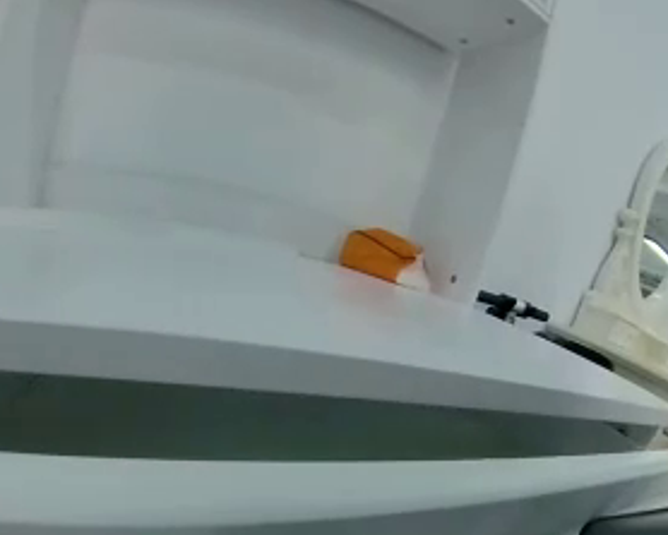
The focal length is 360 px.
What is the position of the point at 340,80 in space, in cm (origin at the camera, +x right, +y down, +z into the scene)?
(1.1, -34.3, 68.0)

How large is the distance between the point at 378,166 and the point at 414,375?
641 mm

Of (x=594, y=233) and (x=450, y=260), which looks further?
(x=594, y=233)

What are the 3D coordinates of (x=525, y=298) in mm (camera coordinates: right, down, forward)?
(489, 57, 889)

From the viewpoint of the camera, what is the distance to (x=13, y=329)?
0.242 ft

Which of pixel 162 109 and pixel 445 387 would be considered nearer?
pixel 445 387

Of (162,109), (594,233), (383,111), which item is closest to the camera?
(162,109)

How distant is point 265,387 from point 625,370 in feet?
3.212

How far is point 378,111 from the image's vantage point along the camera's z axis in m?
0.710

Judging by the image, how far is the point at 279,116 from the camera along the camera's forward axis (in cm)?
65.2

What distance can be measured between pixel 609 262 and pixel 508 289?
0.480m

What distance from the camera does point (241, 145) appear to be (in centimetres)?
63.4

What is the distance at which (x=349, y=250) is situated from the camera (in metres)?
0.647

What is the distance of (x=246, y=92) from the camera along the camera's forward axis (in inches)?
24.77

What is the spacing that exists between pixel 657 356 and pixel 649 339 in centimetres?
13.8

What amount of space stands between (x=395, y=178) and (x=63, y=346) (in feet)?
2.299

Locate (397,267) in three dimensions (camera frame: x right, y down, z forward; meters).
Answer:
(0.098, -0.002, 0.574)

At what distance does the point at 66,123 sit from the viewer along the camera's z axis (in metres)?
0.533

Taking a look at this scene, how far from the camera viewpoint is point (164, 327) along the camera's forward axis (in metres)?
0.100

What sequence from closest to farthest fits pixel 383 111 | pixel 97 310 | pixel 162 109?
pixel 97 310
pixel 162 109
pixel 383 111

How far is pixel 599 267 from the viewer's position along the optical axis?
1.024 m

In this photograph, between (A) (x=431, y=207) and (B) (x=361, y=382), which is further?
(A) (x=431, y=207)

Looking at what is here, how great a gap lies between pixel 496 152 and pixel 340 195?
0.277m
